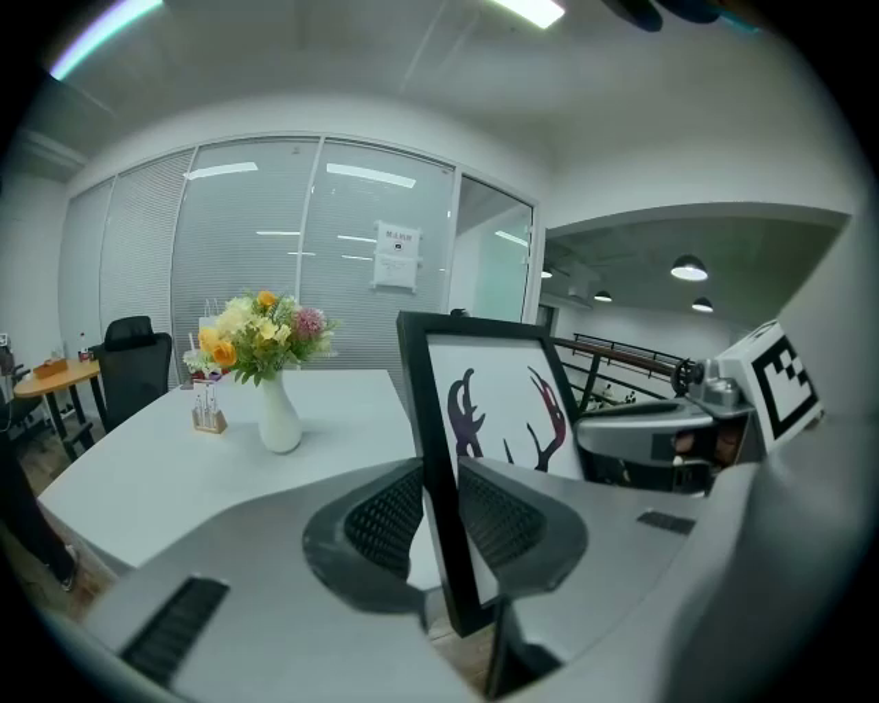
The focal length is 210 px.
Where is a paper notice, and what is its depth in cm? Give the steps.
Pixel: (394, 262)
Edges: (375, 254), (419, 259)
Size in the image = sqrt((419 - 375)^2 + (259 - 254)^2) = 44 px
True size: about 32.6 cm
Distance = focal length * true size / size in the image = 210 * 32.6 / 44 = 155.6 cm
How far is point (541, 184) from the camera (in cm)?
172.4
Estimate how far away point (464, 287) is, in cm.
265.8
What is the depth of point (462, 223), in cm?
212.3
